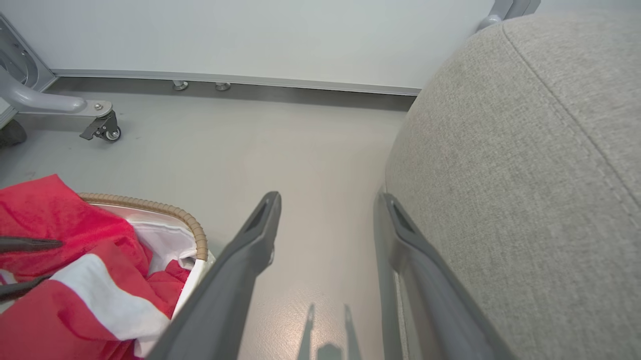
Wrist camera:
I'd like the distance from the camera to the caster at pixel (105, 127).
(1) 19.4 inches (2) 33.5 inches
(1)

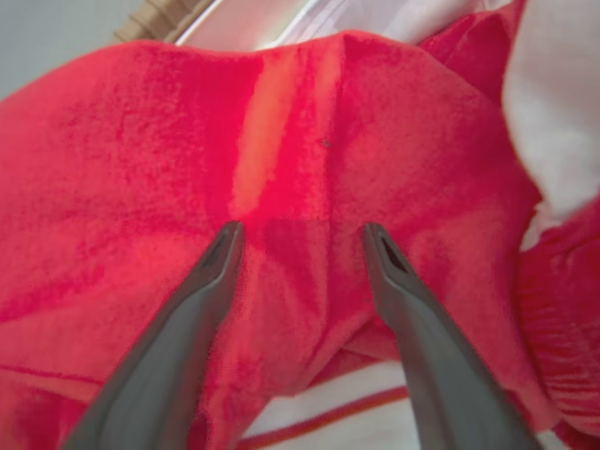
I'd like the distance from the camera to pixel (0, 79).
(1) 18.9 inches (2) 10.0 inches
(2)

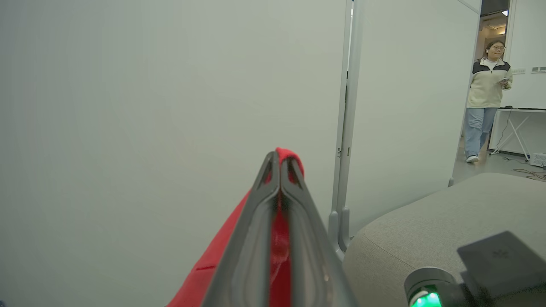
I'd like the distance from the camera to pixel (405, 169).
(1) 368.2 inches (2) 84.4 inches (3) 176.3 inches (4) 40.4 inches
(4)

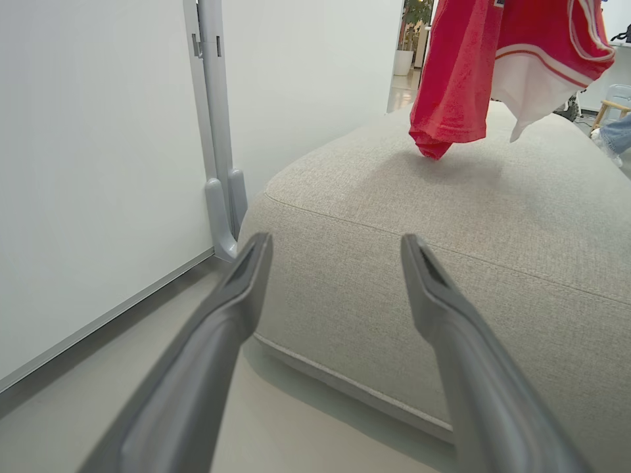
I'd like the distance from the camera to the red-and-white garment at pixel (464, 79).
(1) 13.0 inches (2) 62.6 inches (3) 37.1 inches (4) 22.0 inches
(1)

